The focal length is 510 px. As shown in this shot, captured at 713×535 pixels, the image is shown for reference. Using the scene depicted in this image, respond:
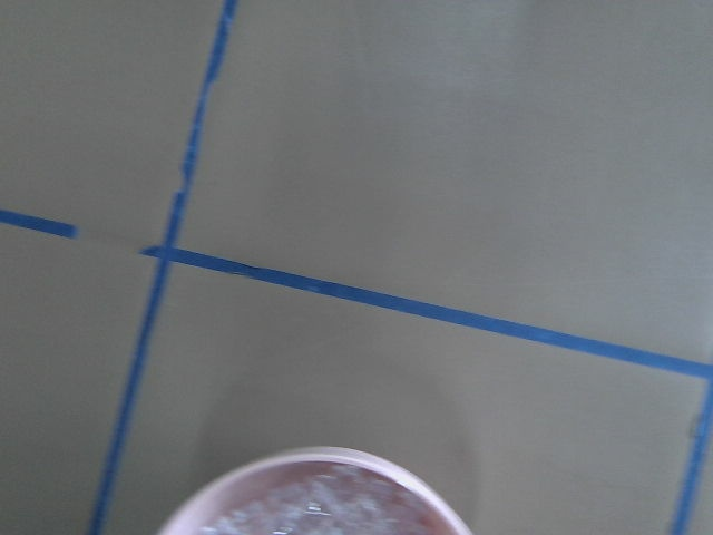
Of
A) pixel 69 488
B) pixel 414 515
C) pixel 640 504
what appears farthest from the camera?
pixel 69 488

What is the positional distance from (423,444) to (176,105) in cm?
31.0

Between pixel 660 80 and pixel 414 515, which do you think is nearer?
pixel 414 515

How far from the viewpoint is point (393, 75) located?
0.378 meters

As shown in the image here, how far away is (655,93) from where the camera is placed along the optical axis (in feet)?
1.203

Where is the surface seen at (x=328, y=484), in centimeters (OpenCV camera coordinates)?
(-2.0, 14.4, 34.0)

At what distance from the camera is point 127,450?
382mm

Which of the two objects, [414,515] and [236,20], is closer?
[414,515]

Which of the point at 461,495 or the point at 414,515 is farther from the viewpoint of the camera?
the point at 461,495

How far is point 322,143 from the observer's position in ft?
1.246

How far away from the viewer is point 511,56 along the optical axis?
374 millimetres

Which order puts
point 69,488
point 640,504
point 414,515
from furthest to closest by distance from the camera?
1. point 69,488
2. point 640,504
3. point 414,515

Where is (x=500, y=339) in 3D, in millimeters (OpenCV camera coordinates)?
(102, 53, 368)

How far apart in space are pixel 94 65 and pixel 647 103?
1.349 ft

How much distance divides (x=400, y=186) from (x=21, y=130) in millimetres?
294

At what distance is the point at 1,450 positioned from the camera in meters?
0.387

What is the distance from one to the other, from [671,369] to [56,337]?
44.9 centimetres

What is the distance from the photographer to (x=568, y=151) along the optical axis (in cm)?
36.9

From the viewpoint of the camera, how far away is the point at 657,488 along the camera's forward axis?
35.9 centimetres

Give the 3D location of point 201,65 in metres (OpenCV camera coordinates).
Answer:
(-0.118, -0.151, 0.388)

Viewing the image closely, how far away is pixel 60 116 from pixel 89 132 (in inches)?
1.05

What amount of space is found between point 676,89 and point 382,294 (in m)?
0.256

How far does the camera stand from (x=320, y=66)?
382mm
